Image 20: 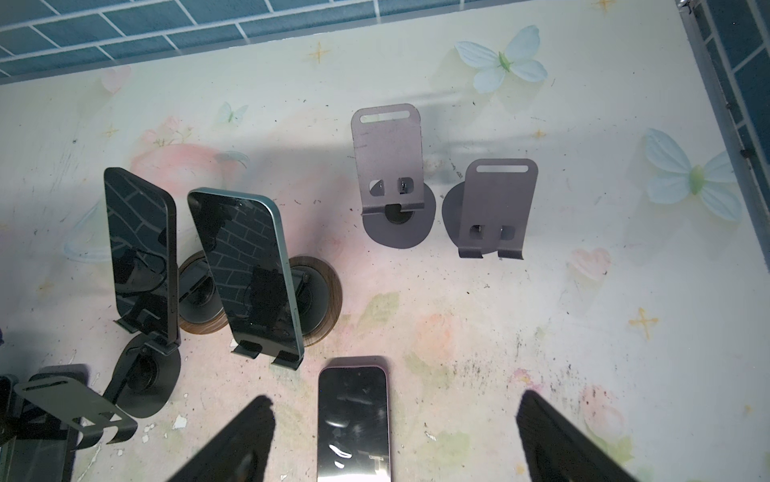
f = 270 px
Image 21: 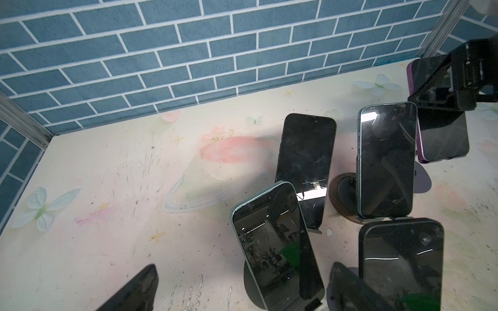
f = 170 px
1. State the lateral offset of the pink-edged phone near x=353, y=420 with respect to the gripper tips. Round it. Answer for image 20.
Left: 4 centimetres.
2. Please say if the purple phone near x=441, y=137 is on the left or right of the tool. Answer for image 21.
Right.
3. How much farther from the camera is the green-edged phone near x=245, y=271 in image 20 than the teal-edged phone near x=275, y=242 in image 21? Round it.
4 centimetres.
